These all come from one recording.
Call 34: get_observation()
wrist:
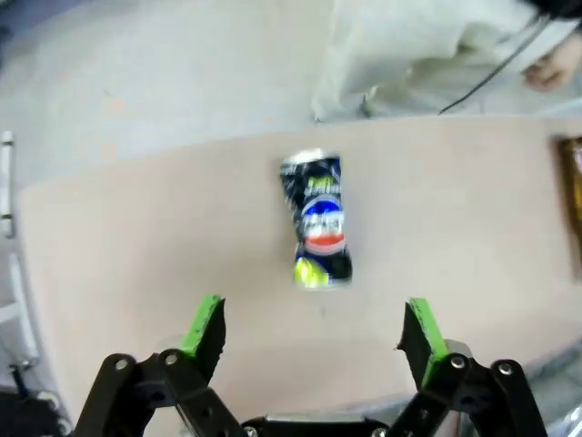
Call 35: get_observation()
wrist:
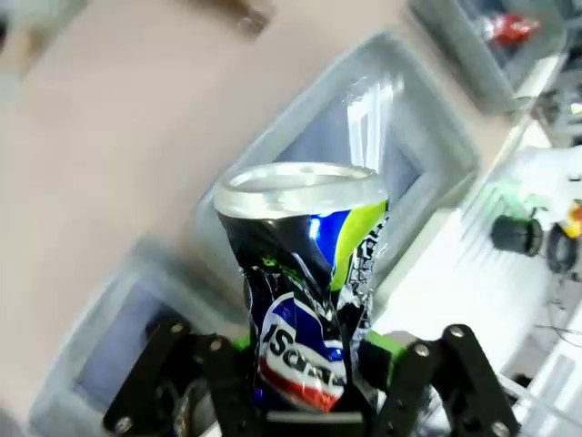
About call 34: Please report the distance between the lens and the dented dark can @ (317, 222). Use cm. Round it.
26 cm
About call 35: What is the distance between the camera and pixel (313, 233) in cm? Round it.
10 cm
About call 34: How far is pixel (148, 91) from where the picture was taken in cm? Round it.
109 cm
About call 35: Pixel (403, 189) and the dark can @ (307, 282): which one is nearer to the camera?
the dark can @ (307, 282)
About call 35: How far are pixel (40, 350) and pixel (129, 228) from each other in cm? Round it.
24 cm
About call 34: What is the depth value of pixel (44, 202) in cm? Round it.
29 cm
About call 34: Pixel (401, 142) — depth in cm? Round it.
30 cm
